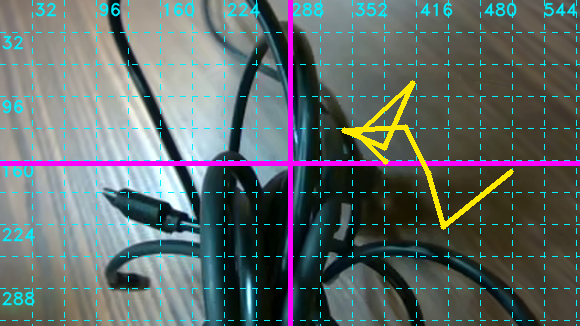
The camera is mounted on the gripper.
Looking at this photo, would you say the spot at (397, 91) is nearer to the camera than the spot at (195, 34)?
yes
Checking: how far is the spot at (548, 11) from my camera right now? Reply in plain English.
It's 16.4cm away.
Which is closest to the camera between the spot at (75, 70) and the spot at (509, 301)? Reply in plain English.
The spot at (509, 301), it seems.
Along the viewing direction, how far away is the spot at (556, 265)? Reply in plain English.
15.1cm, roughly.
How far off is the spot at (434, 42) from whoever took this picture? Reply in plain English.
Its depth is about 18.3cm.
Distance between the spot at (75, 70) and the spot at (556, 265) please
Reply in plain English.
roughly 28.0cm
